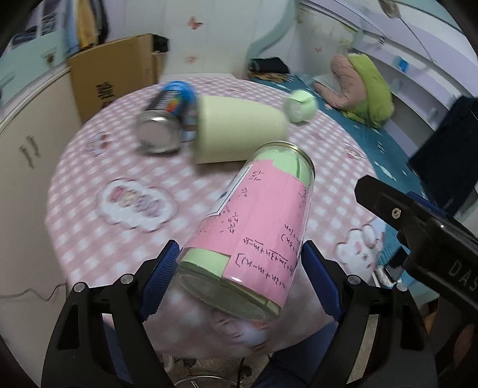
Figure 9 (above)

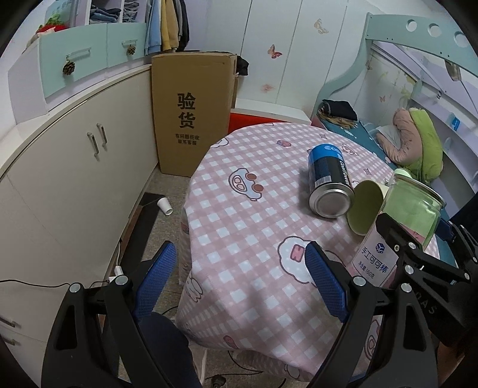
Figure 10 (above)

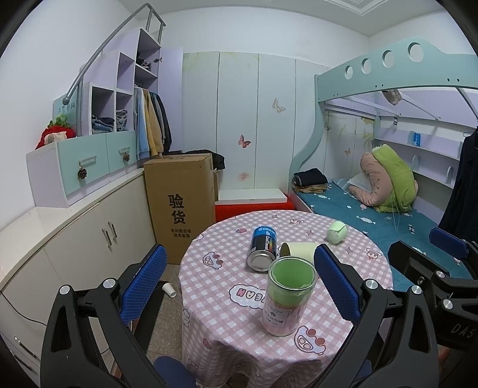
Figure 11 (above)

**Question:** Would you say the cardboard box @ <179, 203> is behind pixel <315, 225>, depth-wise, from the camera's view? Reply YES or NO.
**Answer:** YES

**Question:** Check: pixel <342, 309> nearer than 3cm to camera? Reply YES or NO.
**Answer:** NO

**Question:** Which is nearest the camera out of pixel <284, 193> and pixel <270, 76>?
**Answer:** Pixel <270, 76>

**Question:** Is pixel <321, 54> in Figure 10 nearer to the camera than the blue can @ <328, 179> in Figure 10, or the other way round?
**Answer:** The blue can @ <328, 179> in Figure 10

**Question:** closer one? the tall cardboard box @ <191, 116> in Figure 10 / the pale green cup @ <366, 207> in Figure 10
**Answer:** The pale green cup

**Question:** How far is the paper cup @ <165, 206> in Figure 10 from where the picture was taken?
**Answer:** ~107.6cm

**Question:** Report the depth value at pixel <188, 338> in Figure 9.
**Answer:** ~10.6cm

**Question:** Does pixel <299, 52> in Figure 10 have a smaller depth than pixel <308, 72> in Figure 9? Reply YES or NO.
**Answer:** YES

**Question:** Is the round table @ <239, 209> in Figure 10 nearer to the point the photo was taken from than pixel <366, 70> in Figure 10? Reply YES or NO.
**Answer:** YES

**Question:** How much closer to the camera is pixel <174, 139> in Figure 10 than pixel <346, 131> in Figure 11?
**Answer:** 69.6cm

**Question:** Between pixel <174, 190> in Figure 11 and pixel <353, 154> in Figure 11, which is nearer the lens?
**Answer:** Pixel <174, 190> in Figure 11

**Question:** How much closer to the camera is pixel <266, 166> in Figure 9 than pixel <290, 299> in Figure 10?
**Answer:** 3.4cm

